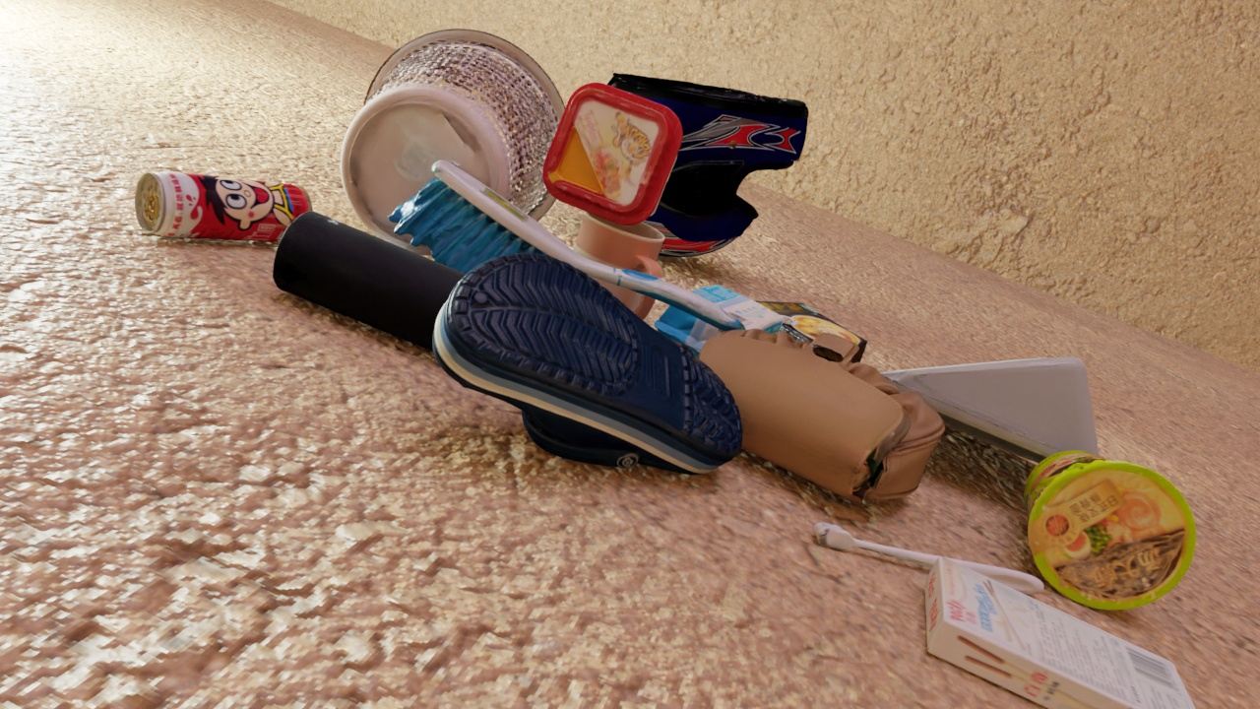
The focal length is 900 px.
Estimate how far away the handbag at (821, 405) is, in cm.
73.1
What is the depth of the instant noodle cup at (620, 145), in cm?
88.4
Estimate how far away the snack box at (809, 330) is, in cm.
104.2
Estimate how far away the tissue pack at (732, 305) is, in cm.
91.3
